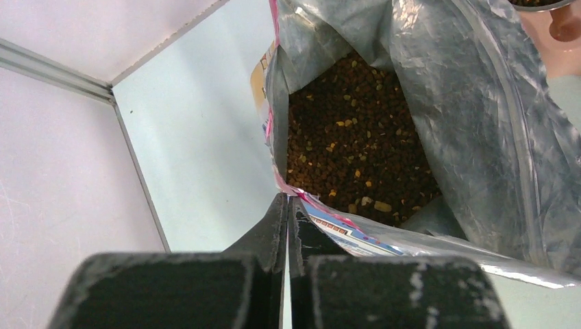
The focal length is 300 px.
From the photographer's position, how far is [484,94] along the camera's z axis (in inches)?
7.05

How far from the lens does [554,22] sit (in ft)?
1.167

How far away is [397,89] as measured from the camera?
338mm

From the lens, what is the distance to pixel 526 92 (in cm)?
15.2

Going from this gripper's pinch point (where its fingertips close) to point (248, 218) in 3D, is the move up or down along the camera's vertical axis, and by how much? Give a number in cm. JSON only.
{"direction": "down", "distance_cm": 7.2}

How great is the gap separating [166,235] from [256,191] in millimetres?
196

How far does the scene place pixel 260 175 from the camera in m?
0.499

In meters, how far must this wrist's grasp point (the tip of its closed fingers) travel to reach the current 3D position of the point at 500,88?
0.136

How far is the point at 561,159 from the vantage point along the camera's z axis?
142 millimetres

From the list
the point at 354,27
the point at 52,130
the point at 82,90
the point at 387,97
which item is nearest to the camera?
the point at 354,27

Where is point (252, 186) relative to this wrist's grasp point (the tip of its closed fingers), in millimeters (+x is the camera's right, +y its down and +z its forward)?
(-66, 19, 351)

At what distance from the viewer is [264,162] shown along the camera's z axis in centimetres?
50.0

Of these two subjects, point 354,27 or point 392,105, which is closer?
point 354,27

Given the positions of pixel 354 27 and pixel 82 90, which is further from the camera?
pixel 82 90

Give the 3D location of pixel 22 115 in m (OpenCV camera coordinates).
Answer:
(-0.432, -0.080, 0.467)

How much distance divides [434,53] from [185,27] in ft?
1.748

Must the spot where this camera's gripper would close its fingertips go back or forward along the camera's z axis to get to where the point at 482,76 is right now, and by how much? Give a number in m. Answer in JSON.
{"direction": "forward", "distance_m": 0.026}

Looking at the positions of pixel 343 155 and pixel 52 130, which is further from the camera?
pixel 52 130

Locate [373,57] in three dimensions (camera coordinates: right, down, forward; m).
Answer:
(0.076, -0.101, 0.274)

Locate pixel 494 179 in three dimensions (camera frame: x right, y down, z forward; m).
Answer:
(0.127, 0.009, 0.183)

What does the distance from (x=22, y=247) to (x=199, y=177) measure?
25.3 centimetres

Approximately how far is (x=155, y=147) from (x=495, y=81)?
0.556m

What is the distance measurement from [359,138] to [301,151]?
0.240 feet

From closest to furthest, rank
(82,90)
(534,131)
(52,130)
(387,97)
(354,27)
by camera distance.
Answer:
(534,131) < (354,27) < (387,97) < (52,130) < (82,90)

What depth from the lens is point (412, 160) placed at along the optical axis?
0.338 metres

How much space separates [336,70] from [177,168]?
35.5 cm

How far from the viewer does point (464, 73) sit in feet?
0.621
